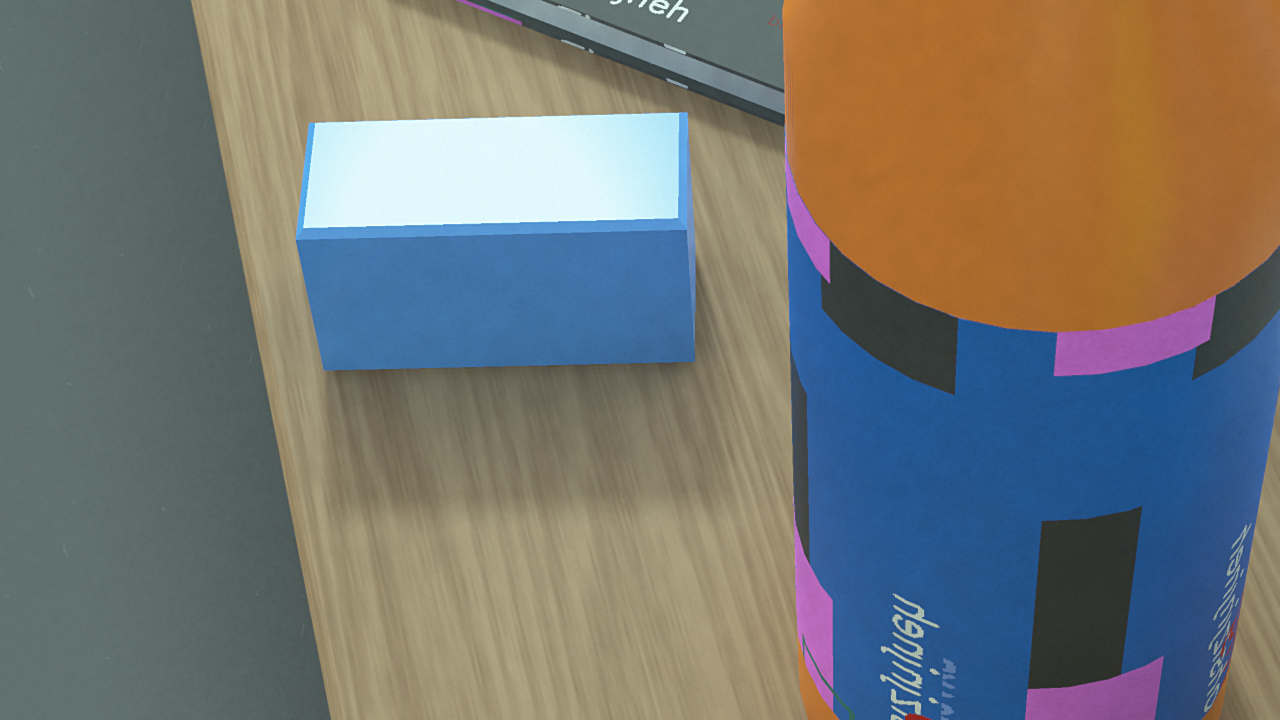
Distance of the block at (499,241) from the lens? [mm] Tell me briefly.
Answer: 483 mm.
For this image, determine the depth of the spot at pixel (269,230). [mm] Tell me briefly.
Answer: Estimated at 532 mm.
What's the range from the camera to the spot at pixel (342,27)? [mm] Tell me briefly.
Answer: Approximately 563 mm.
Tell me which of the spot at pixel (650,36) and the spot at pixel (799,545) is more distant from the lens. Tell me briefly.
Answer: the spot at pixel (650,36)
